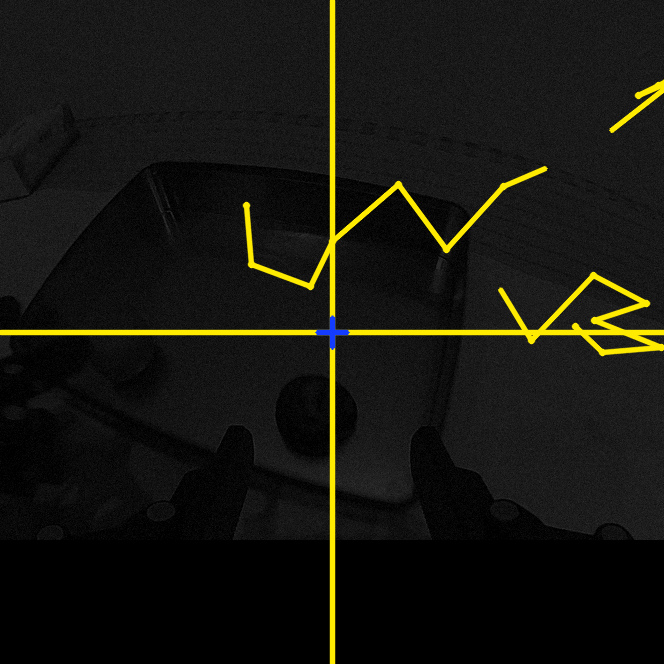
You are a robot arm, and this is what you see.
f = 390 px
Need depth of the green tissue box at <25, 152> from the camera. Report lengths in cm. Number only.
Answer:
34.0
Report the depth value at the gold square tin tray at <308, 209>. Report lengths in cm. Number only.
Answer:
27.1
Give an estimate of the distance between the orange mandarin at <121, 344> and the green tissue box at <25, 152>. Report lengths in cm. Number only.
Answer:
33.9
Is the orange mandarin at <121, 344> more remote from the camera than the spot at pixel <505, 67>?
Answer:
no
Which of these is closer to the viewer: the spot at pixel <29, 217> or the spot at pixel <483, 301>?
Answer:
spot at pixel <483, 301>
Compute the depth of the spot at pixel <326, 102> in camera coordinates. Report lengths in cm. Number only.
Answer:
38.9
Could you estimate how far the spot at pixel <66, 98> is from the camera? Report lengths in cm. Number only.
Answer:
45.8
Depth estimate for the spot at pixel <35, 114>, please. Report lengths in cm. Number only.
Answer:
38.0
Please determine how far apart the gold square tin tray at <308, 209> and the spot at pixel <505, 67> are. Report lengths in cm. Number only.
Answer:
23.2
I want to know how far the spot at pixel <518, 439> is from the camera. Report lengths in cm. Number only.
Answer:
17.8
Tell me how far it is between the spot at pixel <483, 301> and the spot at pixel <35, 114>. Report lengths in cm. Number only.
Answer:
55.7
